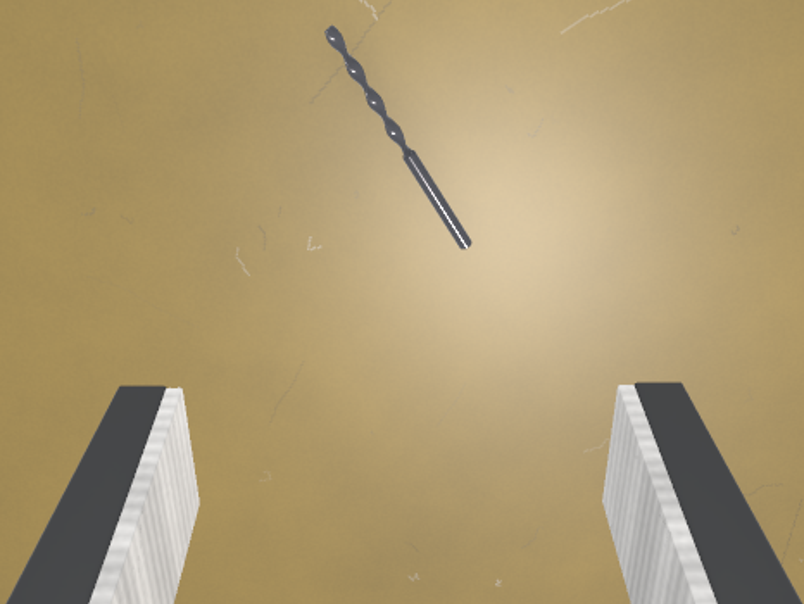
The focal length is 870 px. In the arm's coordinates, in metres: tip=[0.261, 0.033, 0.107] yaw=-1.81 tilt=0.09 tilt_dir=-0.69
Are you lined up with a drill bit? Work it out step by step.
Drill bit: pixel (399, 138)
Where the gripper would land: (382, 200)
Offset right in the picture ~ 0.004 m
Offset up in the picture ~ 0.014 m
Picture right, in the arm's axes = (cos(yaw), sin(yaw)) = (cos(-1.81), sin(-1.81)) = (-0.237, -0.972)
Picture up, in the arm's axes = (-sin(yaw), cos(yaw)) = (0.972, -0.237)
Move = offset right * picture right + offset up * picture up = 0.004 * (-0.237, -0.972) + 0.014 * (0.972, -0.237) = (0.013, -0.007) m
Goal = tip + move = (0.261, 0.033) + (0.013, -0.007) = (0.274, 0.026) m
Length of the move = sqrt(0.013**2 + (-0.007)**2) = 0.015 m
Lined up (within 0.02 m)? 0.015 < 0.02, so yes
